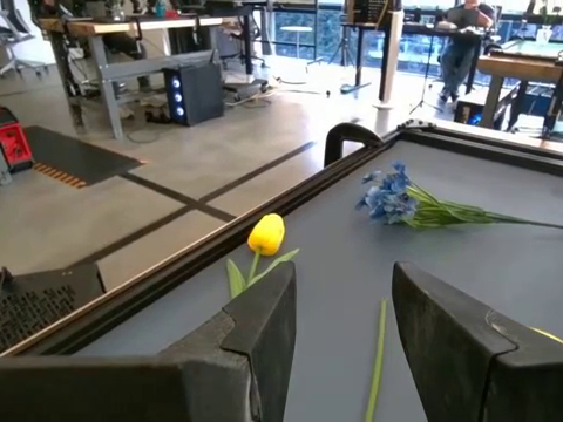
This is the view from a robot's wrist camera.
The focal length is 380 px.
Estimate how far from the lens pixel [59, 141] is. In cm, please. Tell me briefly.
Seen from the camera, pixel [59, 141] lies at a depth of 311.4 centimetres.
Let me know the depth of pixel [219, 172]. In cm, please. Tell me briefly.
Measured from the camera, pixel [219, 172] is 252.8 centimetres away.
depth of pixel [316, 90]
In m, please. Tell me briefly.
In camera coordinates, pixel [316, 90] has a depth of 4.343 metres.
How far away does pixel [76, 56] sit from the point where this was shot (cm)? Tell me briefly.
Looking through the camera, pixel [76, 56] is about 371.9 centimetres away.
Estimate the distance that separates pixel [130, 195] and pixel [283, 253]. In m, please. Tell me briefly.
In the real scene, pixel [130, 195] and pixel [283, 253] are separated by 2.111 metres, point to point.
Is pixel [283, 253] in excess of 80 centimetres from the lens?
No.
